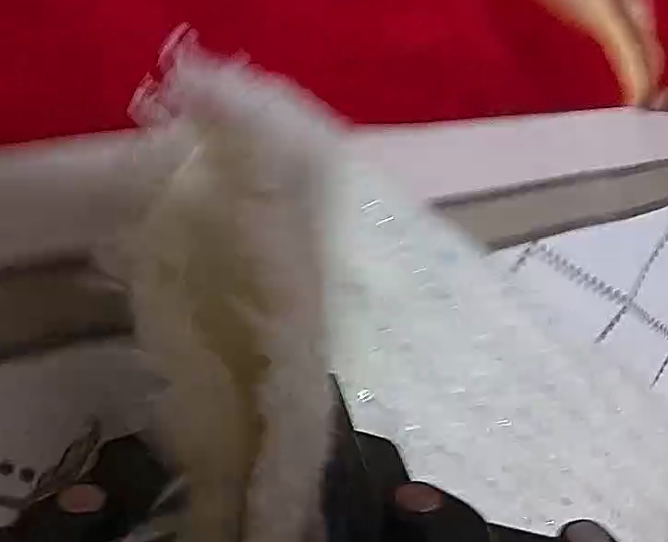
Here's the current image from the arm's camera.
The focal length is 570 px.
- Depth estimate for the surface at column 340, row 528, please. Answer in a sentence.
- I'd estimate 8.3cm.
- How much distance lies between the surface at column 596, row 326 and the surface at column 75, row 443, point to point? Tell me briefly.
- Just about 15.2cm.
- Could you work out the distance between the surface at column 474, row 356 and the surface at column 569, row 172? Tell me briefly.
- Looks like 7.0cm.
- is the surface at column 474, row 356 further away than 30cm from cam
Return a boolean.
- false
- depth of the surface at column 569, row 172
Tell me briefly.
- 16.6cm, roughly.
